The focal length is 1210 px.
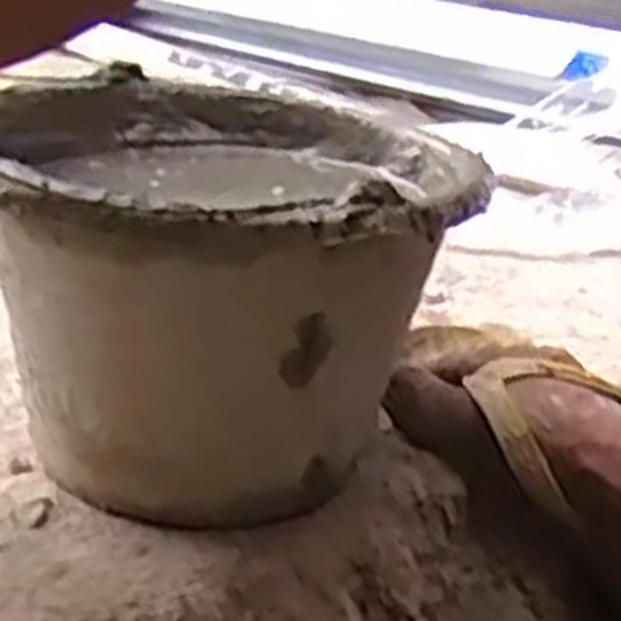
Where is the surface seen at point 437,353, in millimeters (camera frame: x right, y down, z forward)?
(68, 23, 646)

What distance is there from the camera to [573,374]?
62.4 centimetres

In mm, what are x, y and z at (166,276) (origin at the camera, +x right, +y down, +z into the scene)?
(-54, -13, 470)

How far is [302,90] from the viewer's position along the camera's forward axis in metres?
1.40

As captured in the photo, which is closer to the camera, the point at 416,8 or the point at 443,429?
the point at 443,429

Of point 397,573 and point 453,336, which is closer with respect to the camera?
point 397,573

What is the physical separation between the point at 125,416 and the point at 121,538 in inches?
2.09

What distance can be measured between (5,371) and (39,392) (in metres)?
0.15

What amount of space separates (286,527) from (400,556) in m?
0.06

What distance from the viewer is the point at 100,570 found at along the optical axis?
1.666 feet

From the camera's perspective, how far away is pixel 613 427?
1.907ft

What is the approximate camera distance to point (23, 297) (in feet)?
1.68

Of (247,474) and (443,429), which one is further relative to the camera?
(443,429)

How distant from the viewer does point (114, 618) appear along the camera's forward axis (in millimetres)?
481

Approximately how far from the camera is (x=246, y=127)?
65.3 centimetres

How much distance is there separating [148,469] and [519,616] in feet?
0.67

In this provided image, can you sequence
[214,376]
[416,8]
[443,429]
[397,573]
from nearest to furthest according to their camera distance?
[214,376] → [397,573] → [443,429] → [416,8]

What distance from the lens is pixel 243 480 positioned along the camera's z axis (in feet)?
1.75

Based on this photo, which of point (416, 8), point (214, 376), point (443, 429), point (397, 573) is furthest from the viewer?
point (416, 8)

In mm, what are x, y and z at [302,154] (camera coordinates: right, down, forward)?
(-4, -84, 651)

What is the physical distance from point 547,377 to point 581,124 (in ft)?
1.61

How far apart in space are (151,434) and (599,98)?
663mm

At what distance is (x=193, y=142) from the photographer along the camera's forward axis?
64.7 centimetres
